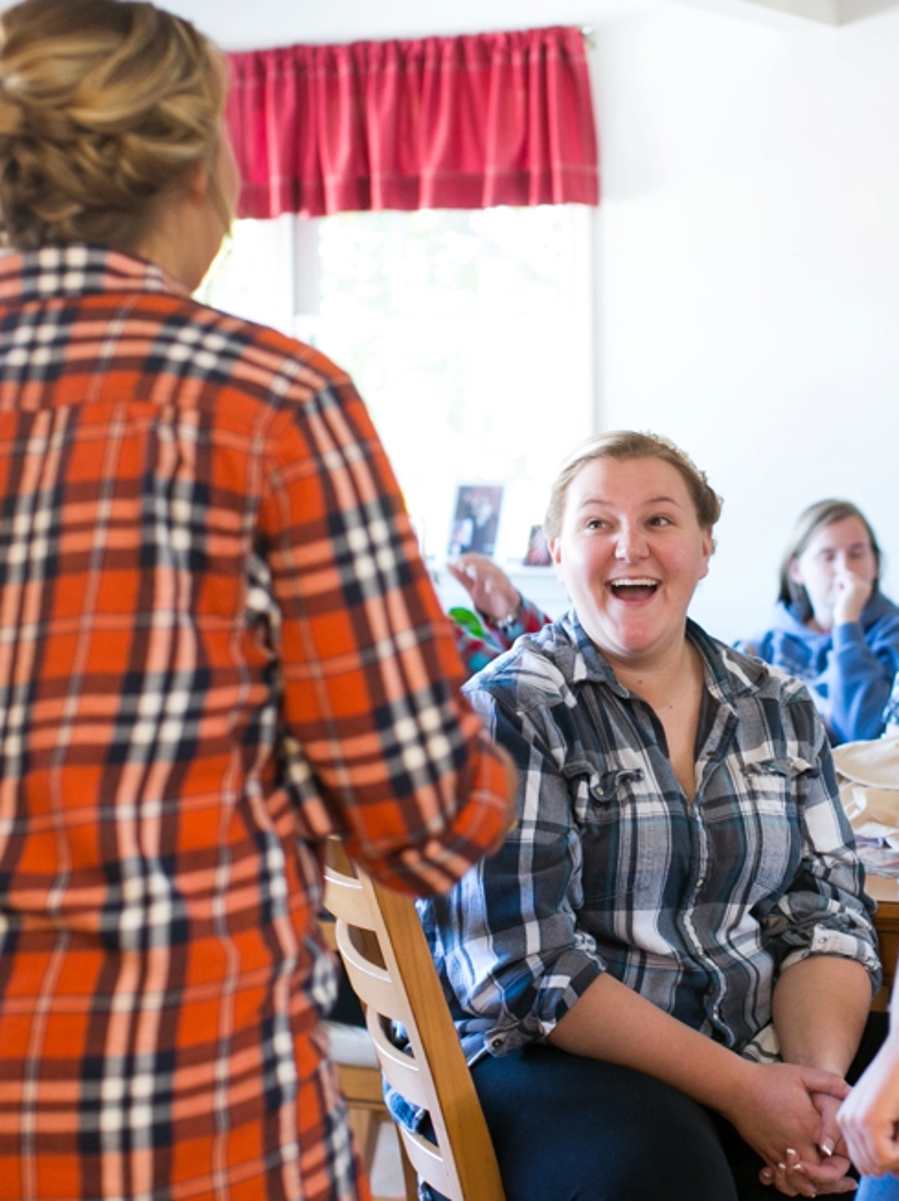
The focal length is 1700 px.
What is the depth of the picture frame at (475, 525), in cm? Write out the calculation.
Endpoints: (481, 484), (469, 553)
Physical size: about 19.4 cm
Apparent size = sqrt((481 - 469)^2 + (553 - 484)^2) = 70 px
Depth = focal length * physical size / apparent size = 1700 * 19.4 / 70 = 471.1 cm
